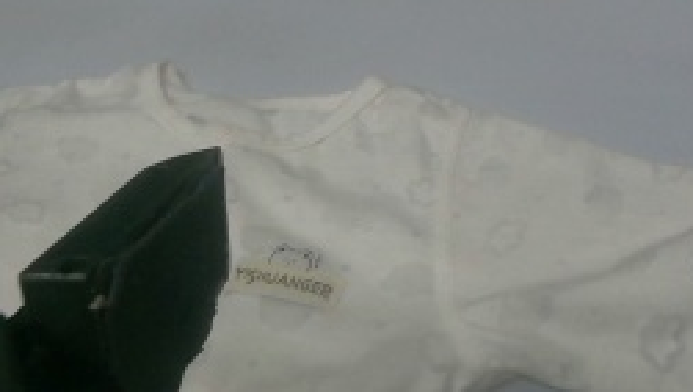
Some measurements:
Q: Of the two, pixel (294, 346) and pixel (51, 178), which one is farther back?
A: pixel (51, 178)
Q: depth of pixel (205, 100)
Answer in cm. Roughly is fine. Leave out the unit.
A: 30
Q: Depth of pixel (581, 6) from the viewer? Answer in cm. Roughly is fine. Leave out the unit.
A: 31
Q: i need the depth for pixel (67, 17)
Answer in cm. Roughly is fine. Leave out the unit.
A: 39
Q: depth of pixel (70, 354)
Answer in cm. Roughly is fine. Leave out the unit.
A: 7
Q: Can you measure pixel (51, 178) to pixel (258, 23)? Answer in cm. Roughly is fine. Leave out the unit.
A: 14
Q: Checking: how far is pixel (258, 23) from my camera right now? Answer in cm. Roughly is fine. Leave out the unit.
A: 35
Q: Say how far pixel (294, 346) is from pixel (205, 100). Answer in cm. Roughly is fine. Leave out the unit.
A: 15
